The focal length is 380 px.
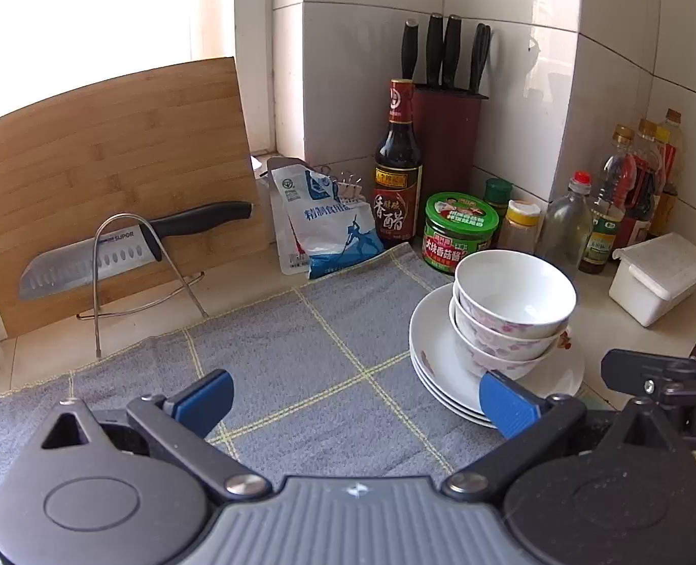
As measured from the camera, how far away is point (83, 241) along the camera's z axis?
0.339 meters

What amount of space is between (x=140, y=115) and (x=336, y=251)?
0.303 meters

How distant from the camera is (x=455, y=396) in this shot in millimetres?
316

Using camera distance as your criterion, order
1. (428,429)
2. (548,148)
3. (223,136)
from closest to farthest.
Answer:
(428,429) → (223,136) → (548,148)

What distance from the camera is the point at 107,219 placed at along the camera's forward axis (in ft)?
1.084

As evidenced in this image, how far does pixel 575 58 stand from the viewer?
0.358 meters

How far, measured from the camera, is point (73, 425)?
6.9 cm

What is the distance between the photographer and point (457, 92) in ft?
1.580

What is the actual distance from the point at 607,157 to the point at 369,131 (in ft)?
1.318

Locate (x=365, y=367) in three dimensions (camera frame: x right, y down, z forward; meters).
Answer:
(0.018, 0.087, 0.381)

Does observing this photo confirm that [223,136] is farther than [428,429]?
Yes

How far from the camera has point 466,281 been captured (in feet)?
1.083

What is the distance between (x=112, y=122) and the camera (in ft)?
1.115

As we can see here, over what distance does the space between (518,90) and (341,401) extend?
1.580 feet

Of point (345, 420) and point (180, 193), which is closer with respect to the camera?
point (345, 420)

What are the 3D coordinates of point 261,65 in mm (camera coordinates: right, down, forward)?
(-139, -343, 516)

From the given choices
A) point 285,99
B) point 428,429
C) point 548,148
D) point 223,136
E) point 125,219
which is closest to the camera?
point 428,429

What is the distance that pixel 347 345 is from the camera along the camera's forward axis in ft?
1.329

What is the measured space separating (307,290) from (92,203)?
0.289 metres

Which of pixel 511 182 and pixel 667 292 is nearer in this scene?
pixel 667 292

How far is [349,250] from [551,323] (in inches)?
11.48

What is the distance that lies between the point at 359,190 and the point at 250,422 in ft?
1.133

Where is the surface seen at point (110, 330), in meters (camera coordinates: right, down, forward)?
(-0.303, 0.061, 0.409)
